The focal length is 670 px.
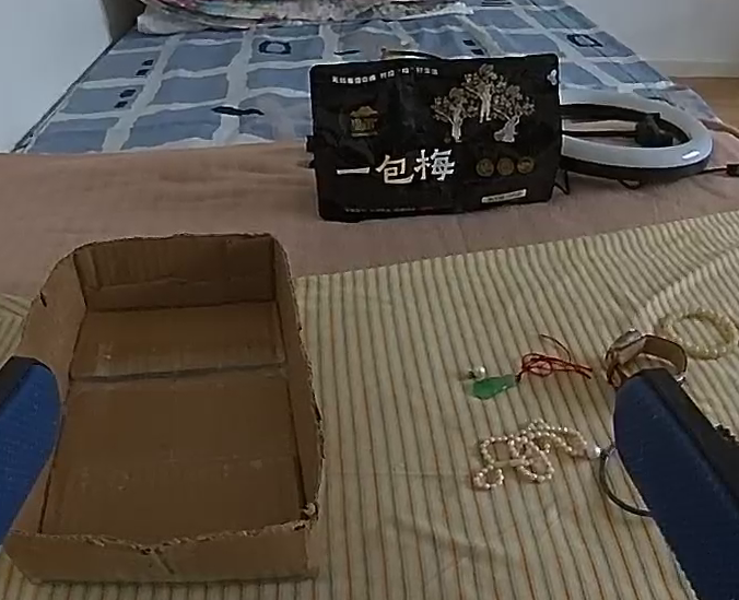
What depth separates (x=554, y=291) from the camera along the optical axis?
530 mm

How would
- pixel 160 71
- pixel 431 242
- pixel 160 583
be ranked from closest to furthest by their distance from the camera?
1. pixel 160 583
2. pixel 431 242
3. pixel 160 71

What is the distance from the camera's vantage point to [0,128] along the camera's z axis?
78.3 centimetres

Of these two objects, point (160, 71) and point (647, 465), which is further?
point (160, 71)

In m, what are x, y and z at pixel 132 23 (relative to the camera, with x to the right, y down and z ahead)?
(-0.537, -0.613, 1.364)

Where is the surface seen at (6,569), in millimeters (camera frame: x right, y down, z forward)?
(-200, 164, 323)

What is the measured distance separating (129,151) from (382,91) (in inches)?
14.56

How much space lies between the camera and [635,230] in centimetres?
58.7

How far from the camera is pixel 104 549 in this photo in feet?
0.93

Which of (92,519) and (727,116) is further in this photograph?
(727,116)

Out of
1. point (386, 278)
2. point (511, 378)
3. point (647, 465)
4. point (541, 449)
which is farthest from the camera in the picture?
point (386, 278)

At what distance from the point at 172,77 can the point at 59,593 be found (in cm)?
88.4

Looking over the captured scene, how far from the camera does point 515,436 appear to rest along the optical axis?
412 millimetres

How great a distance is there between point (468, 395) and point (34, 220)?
1.512 ft

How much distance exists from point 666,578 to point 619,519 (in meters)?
0.05

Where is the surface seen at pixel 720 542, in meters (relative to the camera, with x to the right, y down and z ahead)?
(0.048, 0.035, 0.080)

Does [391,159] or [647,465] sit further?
[391,159]

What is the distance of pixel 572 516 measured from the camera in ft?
1.20

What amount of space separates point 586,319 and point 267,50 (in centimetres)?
82.4

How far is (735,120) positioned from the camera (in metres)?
1.63

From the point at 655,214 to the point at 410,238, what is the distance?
9.80 inches

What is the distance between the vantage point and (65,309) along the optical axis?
459mm

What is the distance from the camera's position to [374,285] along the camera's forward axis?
0.54 meters
